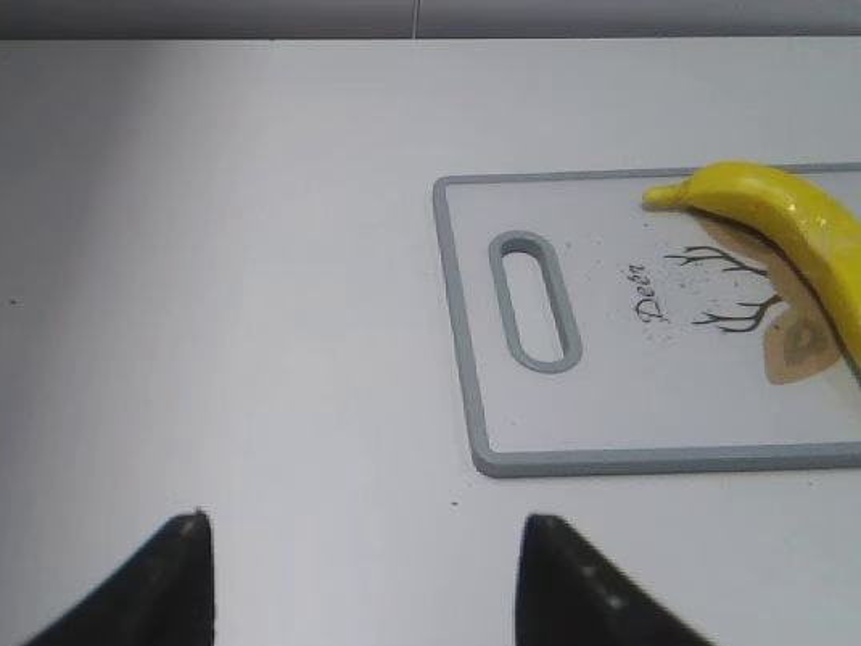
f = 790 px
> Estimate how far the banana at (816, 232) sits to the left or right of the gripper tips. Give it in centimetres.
25.6 cm to the right.
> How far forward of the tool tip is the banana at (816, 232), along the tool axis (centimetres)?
~34.2 cm.
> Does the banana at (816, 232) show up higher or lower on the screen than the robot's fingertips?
Higher.
